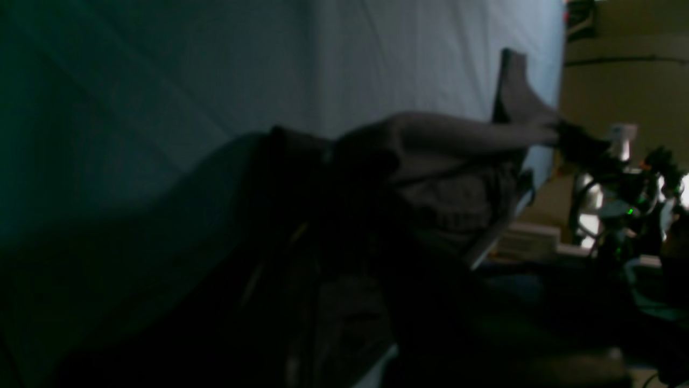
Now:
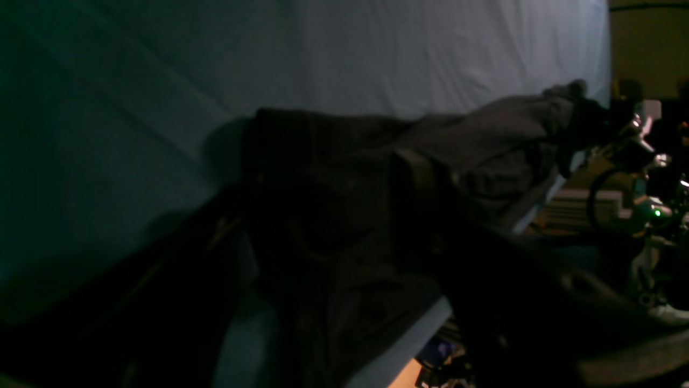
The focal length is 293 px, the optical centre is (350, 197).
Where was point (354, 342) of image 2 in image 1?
[334, 372]
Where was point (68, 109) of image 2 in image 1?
[103, 148]
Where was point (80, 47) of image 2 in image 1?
[121, 90]
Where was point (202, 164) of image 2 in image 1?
[217, 202]
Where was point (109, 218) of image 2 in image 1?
[127, 255]
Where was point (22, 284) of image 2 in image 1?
[35, 322]
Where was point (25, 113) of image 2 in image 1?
[62, 152]
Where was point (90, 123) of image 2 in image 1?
[121, 162]
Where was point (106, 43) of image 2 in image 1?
[146, 86]
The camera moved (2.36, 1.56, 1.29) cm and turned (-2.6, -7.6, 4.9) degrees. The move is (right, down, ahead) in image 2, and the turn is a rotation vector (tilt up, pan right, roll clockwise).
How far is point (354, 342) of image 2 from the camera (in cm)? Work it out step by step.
Same point in image 1: (334, 372)
Lens distortion: small
Corrected for the turn = (334, 372) rotated by (2.6, 7.6, -4.9) degrees = (387, 354)
Parallax in x = 387 - 354 = 33 px
Pixels from centre = 387 - 350 = 37 px
Depth = (focal length * move right - pixels from centre * move ahead) / parallax = (293 * 2.36 - 37 * 1.29) / 33 = (691.48 - 47.73) / 33 = 643.75 / 33 = 19.5 cm
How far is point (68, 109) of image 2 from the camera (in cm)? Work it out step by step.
Same point in image 1: (103, 148)
Lens distortion: small
Corrected for the turn = (103, 148) rotated by (2.6, 7.6, -4.9) degrees = (158, 157)
Parallax in x = 158 - 68 = 90 px
Pixels from centre = 158 - 350 = -192 px
Depth = (focal length * move right - pixels from centre * move ahead) / parallax = (293 * 2.36 - (-192) * 1.29) / 90 = (691.48 - (-247.68)) / 90 = 939.16 / 90 = 10.4 cm
